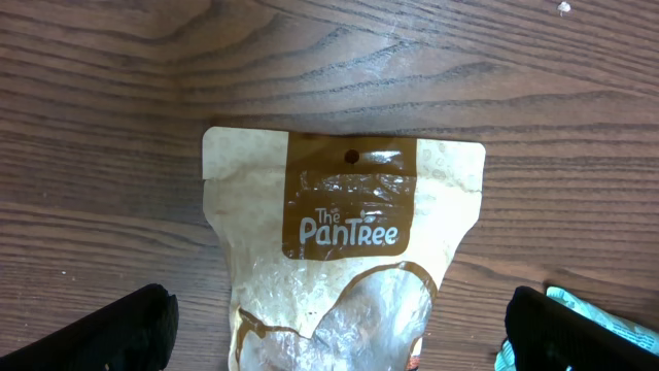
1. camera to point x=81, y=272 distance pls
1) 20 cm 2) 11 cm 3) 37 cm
1
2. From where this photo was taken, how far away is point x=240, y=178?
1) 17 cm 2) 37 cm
1
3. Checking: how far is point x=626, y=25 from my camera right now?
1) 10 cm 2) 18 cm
2
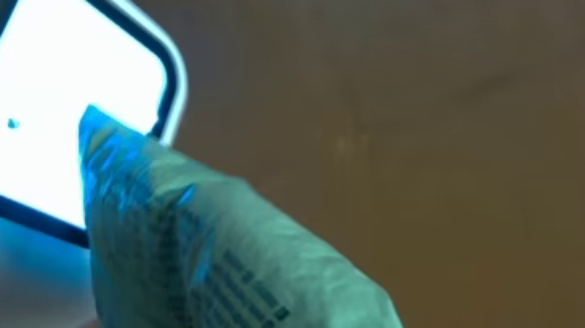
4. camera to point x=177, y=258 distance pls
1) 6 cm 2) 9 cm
2
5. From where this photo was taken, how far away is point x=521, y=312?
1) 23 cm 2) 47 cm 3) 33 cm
3
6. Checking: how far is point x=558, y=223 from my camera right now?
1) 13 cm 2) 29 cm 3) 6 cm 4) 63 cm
2
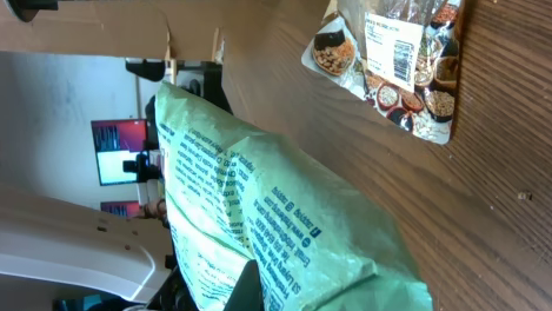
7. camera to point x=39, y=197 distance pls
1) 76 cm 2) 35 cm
2
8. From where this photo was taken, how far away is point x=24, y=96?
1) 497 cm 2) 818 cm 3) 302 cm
1
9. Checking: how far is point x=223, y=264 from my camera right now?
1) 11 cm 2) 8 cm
1
